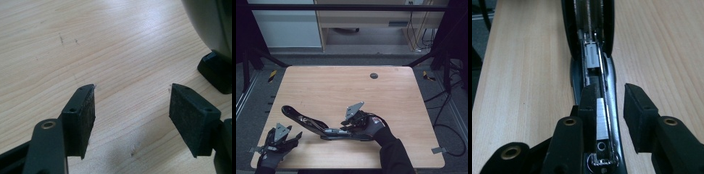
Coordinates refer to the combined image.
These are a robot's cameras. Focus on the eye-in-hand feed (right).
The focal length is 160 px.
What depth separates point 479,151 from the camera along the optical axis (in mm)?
164

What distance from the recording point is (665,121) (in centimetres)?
6.3

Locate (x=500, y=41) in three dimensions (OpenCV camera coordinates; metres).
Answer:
(-0.124, -0.066, 0.232)

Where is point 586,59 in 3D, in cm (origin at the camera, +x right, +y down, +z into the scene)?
(-0.1, -2.7, 15.7)

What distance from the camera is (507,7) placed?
0.872ft

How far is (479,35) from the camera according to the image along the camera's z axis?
41.76 inches

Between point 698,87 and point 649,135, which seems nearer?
point 649,135

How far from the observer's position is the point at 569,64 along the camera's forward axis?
0.207m

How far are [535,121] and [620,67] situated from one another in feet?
0.392

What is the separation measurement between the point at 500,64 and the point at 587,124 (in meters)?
0.186

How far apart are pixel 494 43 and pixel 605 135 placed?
20.7 centimetres

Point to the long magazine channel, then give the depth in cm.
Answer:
(594, 54), 15.9 cm

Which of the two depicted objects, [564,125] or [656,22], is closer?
[564,125]

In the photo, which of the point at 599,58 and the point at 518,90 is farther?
the point at 518,90

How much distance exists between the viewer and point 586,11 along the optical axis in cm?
15.9

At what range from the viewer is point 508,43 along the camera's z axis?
230mm

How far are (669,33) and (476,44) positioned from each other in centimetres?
116.2

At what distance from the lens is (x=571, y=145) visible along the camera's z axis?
5.4 cm
